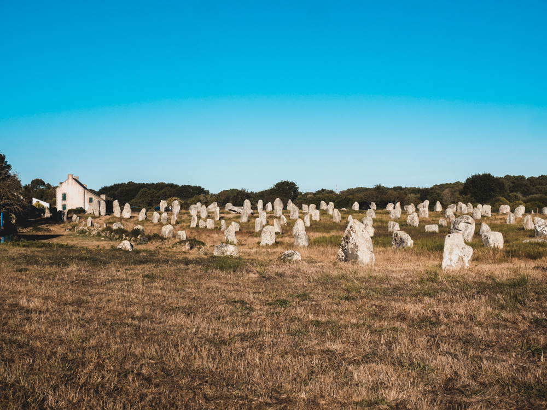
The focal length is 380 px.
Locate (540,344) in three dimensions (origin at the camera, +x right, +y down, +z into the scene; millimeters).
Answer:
(3879, 2021, 5453)

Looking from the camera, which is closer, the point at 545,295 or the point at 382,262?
the point at 545,295

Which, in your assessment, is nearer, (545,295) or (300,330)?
(300,330)

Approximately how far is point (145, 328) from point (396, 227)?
21977 mm

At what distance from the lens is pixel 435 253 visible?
15039 millimetres

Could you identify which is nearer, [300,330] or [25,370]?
[25,370]

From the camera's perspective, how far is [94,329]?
19.8 ft

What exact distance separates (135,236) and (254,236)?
25.9ft

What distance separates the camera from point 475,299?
7.99 m

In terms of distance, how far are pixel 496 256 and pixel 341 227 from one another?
14.7 meters

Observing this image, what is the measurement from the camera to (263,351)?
17.2ft

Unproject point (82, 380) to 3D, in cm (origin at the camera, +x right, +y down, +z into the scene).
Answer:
(-219, 201, 430)

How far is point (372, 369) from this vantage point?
184 inches

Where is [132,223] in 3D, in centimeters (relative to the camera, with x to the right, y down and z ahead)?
(-1297, 173, 3447)

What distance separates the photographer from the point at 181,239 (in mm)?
23047

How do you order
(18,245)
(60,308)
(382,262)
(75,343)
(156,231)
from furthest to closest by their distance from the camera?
(156,231) → (18,245) → (382,262) → (60,308) → (75,343)

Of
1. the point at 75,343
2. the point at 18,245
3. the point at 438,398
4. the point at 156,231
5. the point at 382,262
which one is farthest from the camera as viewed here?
the point at 156,231

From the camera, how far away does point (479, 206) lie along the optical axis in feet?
132

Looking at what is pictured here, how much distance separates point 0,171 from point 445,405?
39.2 metres

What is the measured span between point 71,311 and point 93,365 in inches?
110

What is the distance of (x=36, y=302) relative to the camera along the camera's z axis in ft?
24.9

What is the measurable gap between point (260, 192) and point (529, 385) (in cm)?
6717

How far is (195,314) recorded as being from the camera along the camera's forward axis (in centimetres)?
705
